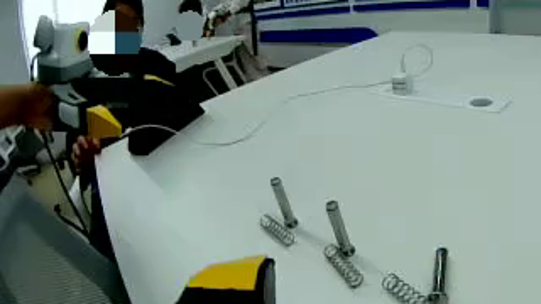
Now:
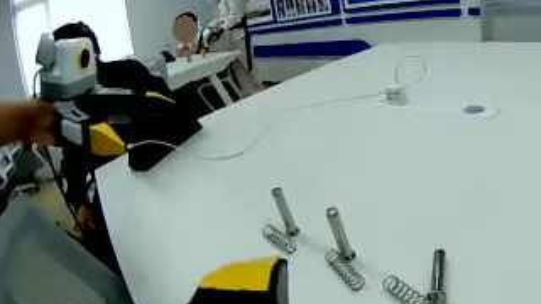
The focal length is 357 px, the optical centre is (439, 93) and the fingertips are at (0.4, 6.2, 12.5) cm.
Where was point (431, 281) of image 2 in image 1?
[433, 281]
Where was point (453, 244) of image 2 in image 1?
[456, 241]
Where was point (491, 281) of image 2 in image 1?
[493, 281]
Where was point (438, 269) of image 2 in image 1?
[440, 268]
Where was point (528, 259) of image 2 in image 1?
[533, 258]
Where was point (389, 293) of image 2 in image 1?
[389, 291]
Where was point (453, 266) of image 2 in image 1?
[455, 265]
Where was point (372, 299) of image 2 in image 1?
[371, 297]
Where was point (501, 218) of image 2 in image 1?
[505, 216]
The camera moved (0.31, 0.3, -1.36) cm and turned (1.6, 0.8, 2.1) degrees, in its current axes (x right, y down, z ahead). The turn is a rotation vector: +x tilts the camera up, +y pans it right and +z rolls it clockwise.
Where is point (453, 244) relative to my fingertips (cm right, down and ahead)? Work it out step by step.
Match in image 1: (456, 241)
Lens distortion: small
With the camera's turn undone = (456, 241) rotated by (-1.6, -0.8, -2.1) degrees = (457, 252)
Shift in y = 252 - 244 = 8 px, too small to triangulate
Estimated depth: about 32.1 cm
Right of the camera: about 1.4 cm
Down from the camera: about 14.4 cm
Offset = (right, down, depth) - fingertips = (1.4, 14.4, 32.1) - (0.4, 6.2, 12.5) = (1.0, 8.2, 19.6) cm
Would closing now pinch that exact spot? no
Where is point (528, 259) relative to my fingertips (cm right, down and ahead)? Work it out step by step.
Match in image 1: (533, 258)
Lens distortion: too large to triangulate
Estimated depth: about 28.7 cm
Right of the camera: about 7.9 cm
Down from the camera: about 14.8 cm
Offset = (right, down, depth) - fingertips = (7.9, 14.8, 28.7) - (0.4, 6.2, 12.5) = (7.5, 8.6, 16.2) cm
Would closing now pinch that exact spot? no
